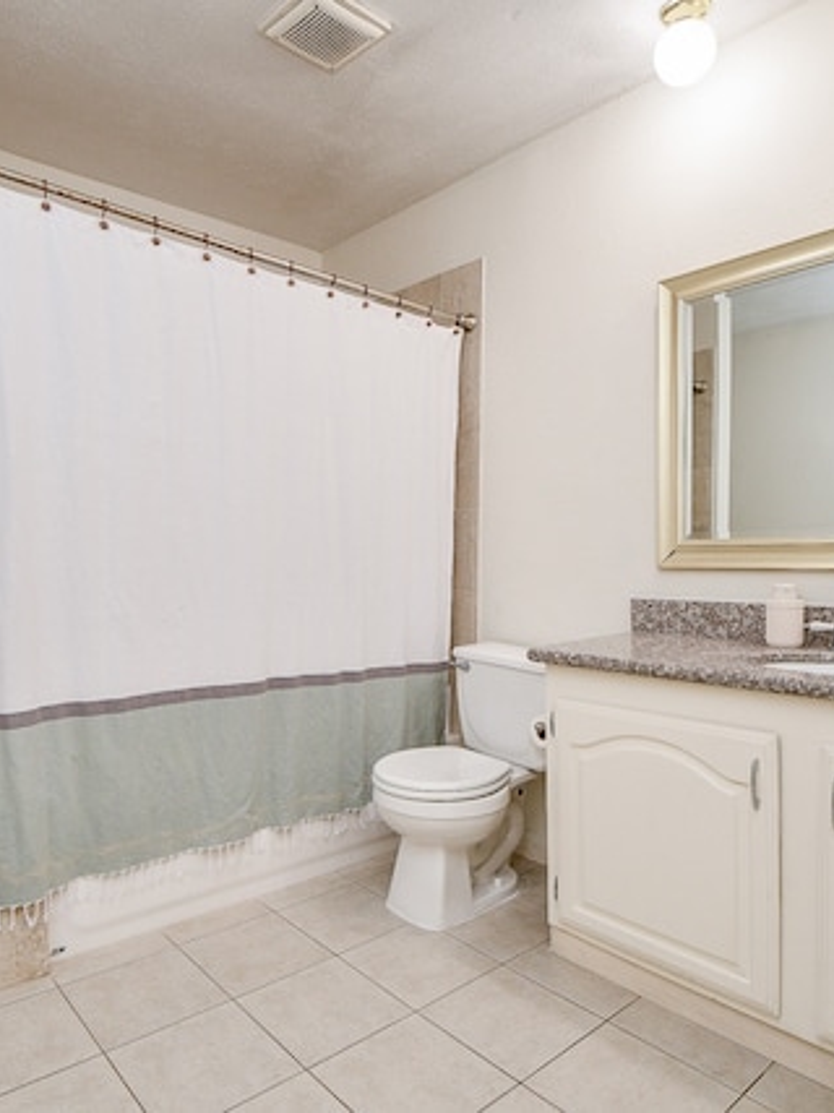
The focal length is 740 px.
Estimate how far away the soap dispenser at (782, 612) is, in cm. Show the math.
Endpoints: (785, 583), (785, 648)
Physical size ~ 15.7 cm
Size in the image = 648 - 583 = 65 px
Depth = focal length * physical size / size in the image = 740 * 15.7 / 65 = 178.7 cm
